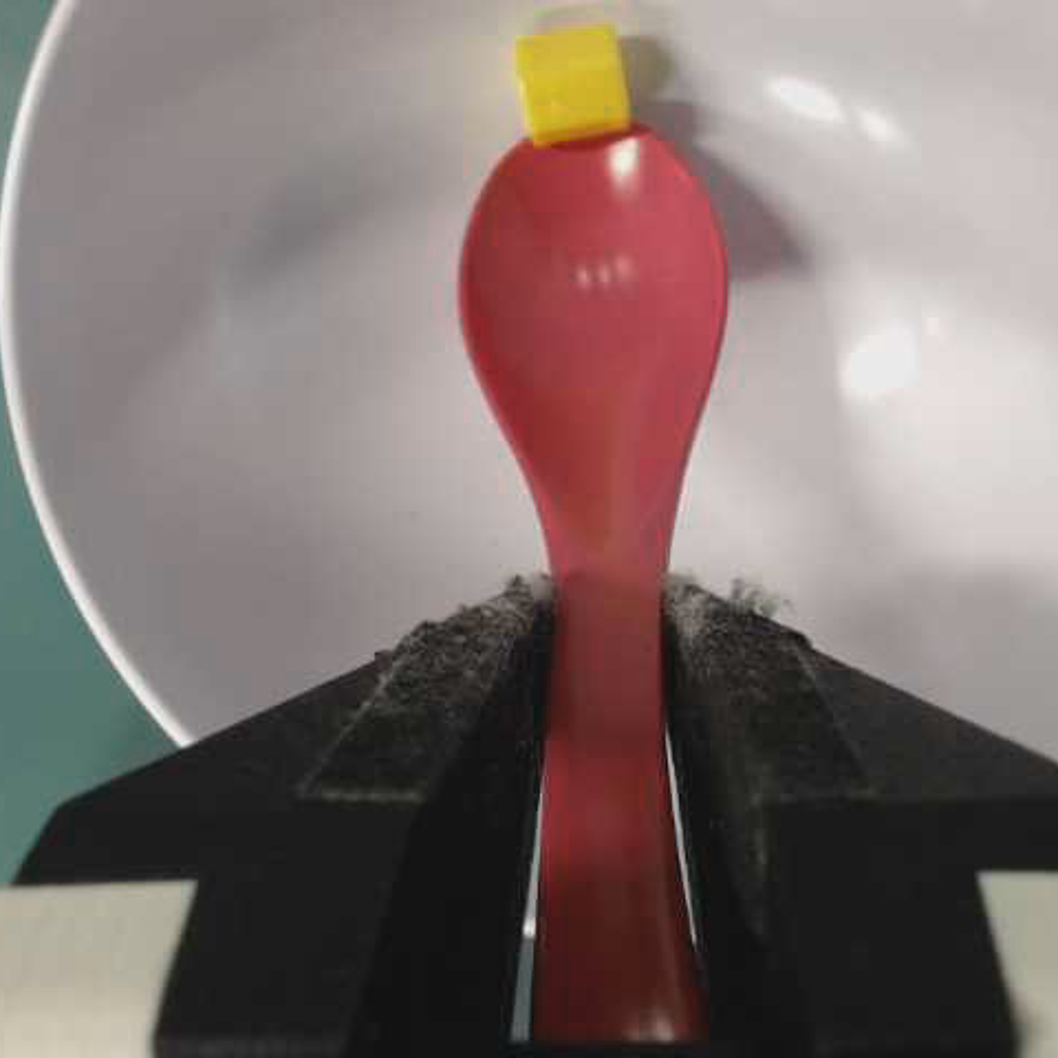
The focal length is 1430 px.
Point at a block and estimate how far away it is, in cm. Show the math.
Location: (567, 67)
Endpoints: (521, 93), (623, 75)
Size in pixels = sqrt((623 - 521)**2 + (93 - 75)**2) = 104 px
Actual size ~ 1.4 cm
Distance = focal length * actual size / size in pixels = 1430 * 1.4 / 104 = 19.2 cm
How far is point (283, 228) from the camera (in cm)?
19.8
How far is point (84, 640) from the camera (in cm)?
25.2
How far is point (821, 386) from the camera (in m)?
0.21
